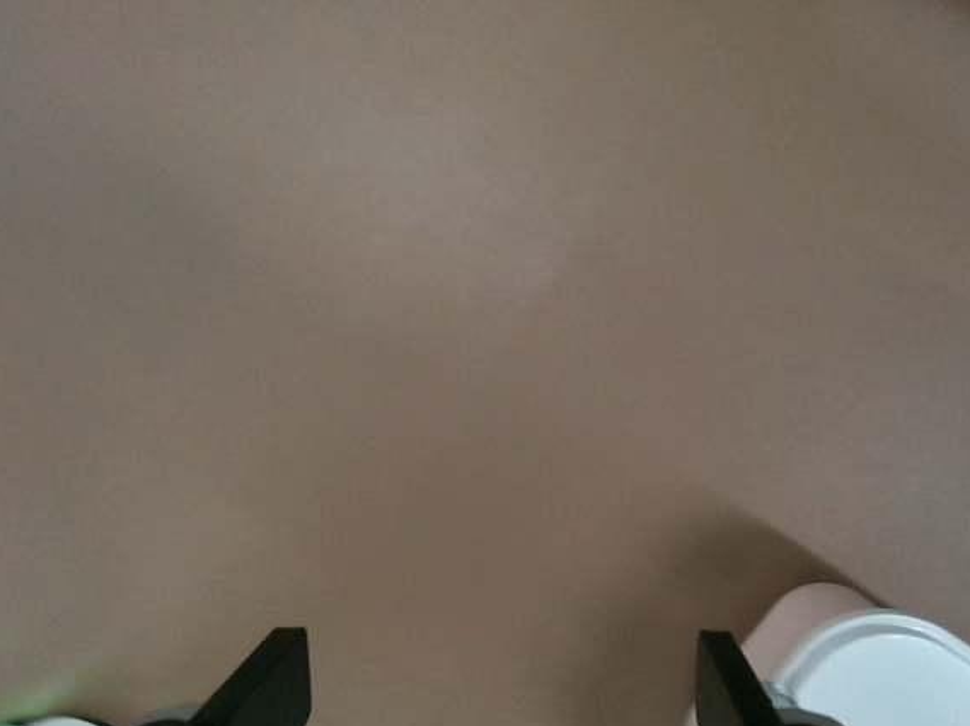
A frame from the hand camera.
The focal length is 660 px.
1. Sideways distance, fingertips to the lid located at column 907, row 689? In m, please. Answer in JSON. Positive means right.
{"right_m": 0.22}
